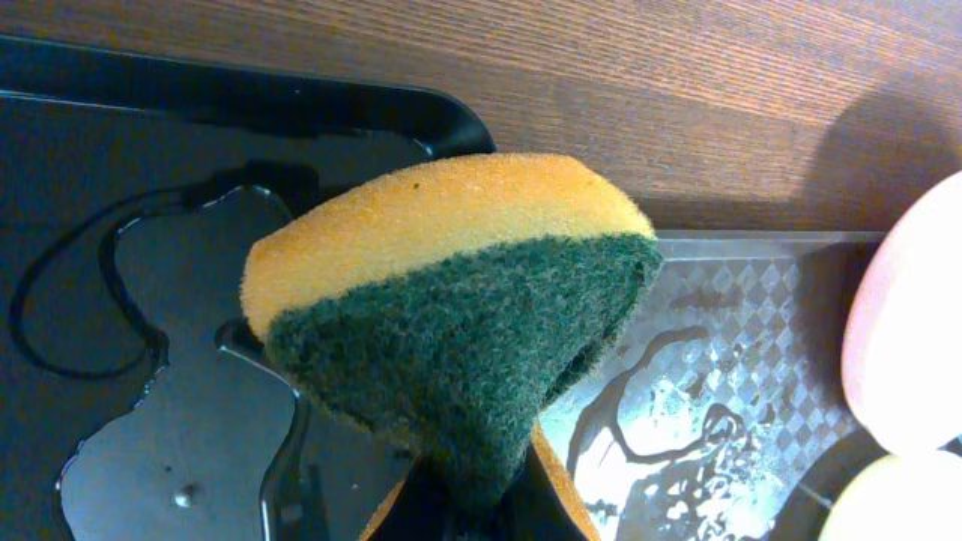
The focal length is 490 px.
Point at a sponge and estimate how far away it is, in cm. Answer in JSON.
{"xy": [439, 298], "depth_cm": 6.6}
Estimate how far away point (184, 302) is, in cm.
15.7
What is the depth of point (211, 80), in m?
0.130
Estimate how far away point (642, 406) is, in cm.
23.6
